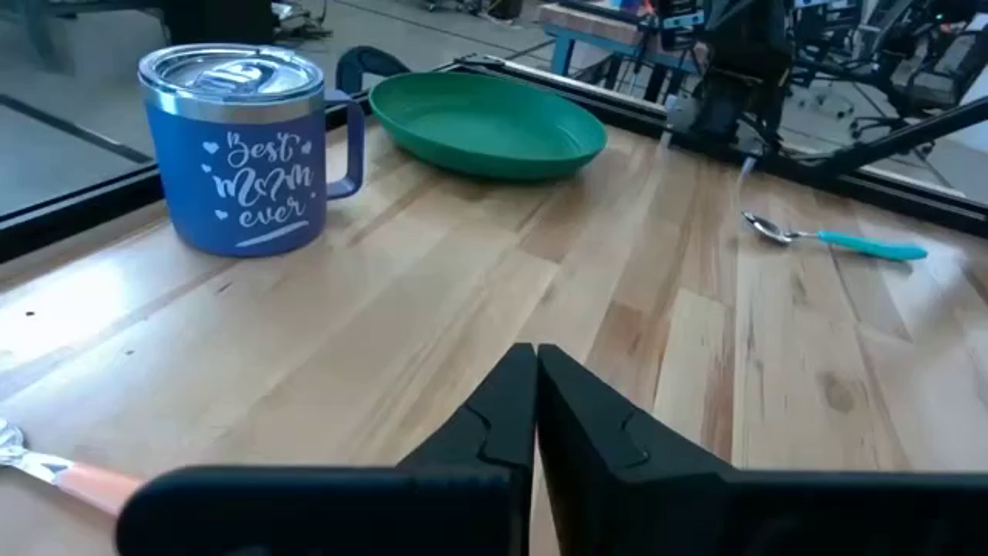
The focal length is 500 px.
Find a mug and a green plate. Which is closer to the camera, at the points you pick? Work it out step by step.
Mug: pixel (235, 94), depth ≈ 27.2 cm
Green plate: pixel (485, 125), depth ≈ 58.8 cm
Comparison: 27.2 < 58.8
Closer: mug
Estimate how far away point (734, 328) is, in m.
0.36
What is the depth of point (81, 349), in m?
0.25
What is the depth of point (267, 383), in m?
0.25
